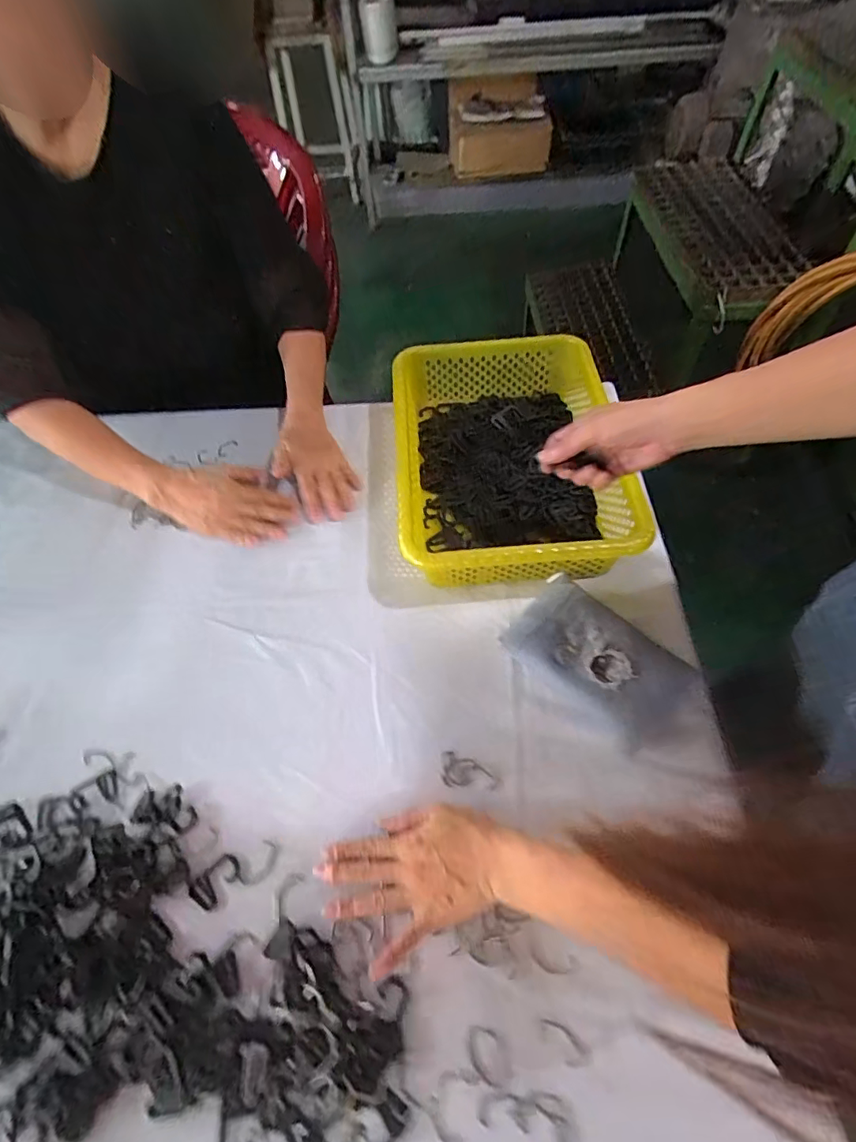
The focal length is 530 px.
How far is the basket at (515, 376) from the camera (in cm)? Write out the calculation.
Endpoints: (396, 514), (653, 514)
True size ≈ 31.5 cm
Size in the image = 653 - 396 = 257 px
Depth = focal length * true size / size in the image = 530 * 31.5 / 257 = 65.0 cm
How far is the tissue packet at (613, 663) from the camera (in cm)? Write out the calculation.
Endpoints: (528, 604), (681, 725)
True size ≈ 19.3 cm
Size in the image = sqrt((681 - 528)^2 + (725 - 604)^2) = 195 px
Depth = focal length * true size / size in the image = 530 * 19.3 / 195 = 52.5 cm
